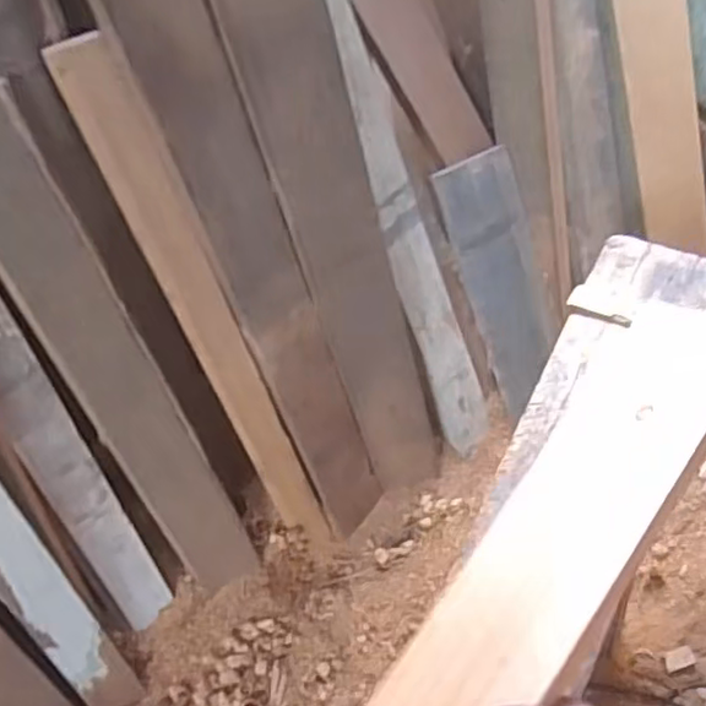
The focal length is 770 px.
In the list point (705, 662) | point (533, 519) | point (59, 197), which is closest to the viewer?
point (533, 519)

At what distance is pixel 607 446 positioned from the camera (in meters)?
0.58

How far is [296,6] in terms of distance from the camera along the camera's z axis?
922 mm

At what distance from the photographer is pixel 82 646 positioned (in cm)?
103.1

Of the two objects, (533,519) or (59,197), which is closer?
(533,519)

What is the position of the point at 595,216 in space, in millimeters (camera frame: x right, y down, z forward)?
(407, -210, 1314)

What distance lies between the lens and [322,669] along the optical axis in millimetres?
1163

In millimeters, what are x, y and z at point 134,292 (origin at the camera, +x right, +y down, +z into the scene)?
(-258, -56, 1045)

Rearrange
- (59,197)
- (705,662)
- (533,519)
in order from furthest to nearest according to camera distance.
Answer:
1. (705,662)
2. (59,197)
3. (533,519)

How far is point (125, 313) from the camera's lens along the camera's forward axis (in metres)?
1.00

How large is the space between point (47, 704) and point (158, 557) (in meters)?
0.24

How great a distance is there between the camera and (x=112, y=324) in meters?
0.99

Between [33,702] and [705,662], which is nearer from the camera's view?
[33,702]

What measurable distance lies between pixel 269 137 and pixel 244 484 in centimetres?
54.5

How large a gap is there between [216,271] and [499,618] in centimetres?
65.7

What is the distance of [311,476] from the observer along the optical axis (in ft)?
4.13

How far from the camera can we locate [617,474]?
0.56 metres

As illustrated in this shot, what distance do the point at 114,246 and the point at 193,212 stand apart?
10.3 centimetres

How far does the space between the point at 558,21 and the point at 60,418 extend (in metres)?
0.87

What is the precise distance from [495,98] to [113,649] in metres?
1.00

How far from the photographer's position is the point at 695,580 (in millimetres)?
1284

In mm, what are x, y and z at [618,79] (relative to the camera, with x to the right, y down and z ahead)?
(423, -405, 1284)

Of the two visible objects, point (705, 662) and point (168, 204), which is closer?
point (168, 204)
